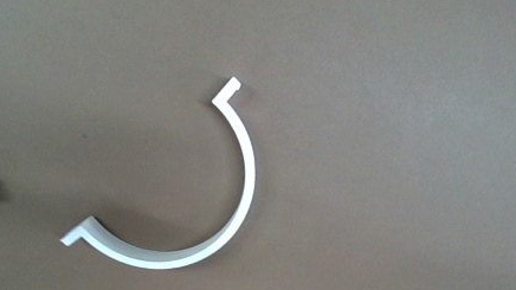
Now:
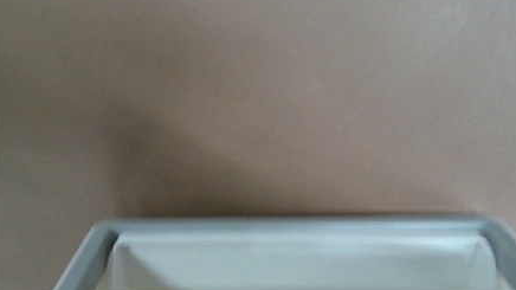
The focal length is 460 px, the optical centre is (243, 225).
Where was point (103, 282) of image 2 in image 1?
out of view
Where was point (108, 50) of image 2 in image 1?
out of view
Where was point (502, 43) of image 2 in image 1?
out of view
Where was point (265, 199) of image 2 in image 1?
out of view
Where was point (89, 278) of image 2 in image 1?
out of view
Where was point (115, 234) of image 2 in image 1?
out of view
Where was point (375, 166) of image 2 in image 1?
out of view
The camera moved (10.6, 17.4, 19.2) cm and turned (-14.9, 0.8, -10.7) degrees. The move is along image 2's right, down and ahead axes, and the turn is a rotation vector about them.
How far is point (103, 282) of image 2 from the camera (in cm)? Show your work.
In image 1: out of view, so can't triangulate
Estimated depth ≈ 30.0 cm
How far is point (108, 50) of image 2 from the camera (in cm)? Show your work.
In image 1: out of view, so can't triangulate
Estimated depth ≈ 28.2 cm
